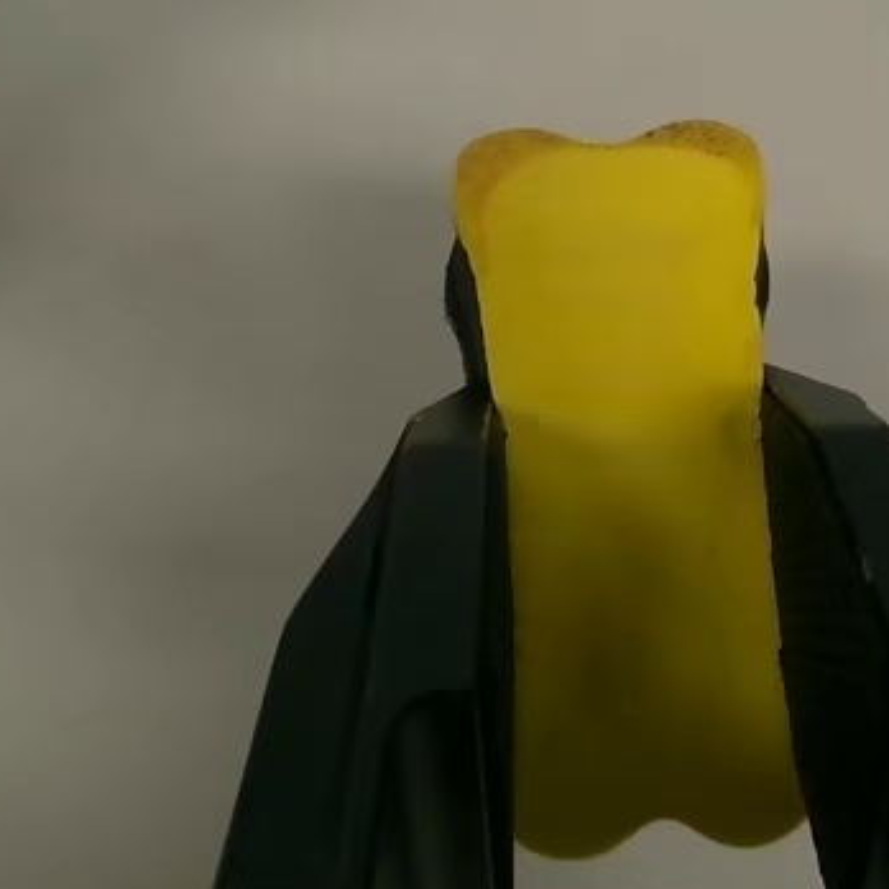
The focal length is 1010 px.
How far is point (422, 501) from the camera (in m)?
0.077
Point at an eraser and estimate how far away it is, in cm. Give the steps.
Pixel: (629, 476)
Edges: (606, 145), (650, 820)
Apparent span = sqrt((650 - 606)^2 + (820 - 145)^2) = 676 px
Actual span: about 6.2 cm
Depth = focal length * actual span / apparent span = 1010 * 6.2 / 676 = 9.3 cm
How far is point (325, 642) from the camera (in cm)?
6.6
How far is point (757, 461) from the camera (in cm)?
9.2
